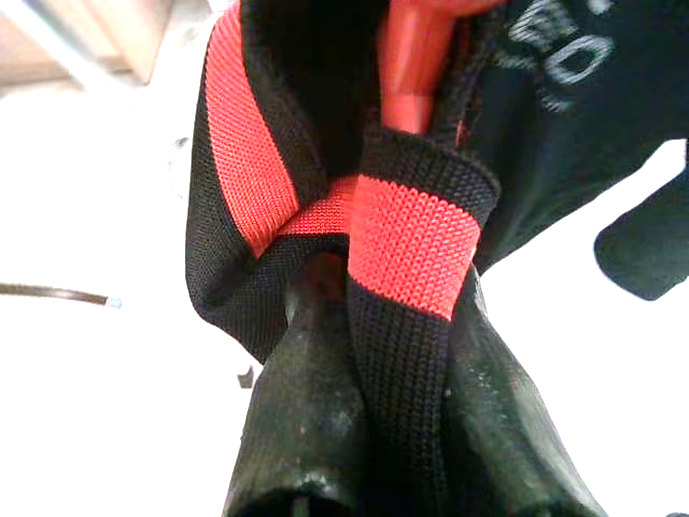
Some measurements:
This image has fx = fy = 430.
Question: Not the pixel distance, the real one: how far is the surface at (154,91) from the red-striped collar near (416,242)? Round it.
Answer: roughly 115 cm

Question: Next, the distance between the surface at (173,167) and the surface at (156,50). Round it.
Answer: roughly 70 cm

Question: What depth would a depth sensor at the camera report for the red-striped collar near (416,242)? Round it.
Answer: roughly 6 cm

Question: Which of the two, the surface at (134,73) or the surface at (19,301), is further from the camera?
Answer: the surface at (134,73)

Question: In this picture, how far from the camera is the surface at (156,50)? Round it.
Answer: roughly 102 cm

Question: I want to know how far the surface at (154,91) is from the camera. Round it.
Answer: roughly 102 cm

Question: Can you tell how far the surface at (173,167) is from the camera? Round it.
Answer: roughly 50 cm

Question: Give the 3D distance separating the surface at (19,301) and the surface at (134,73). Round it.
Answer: roughly 59 cm

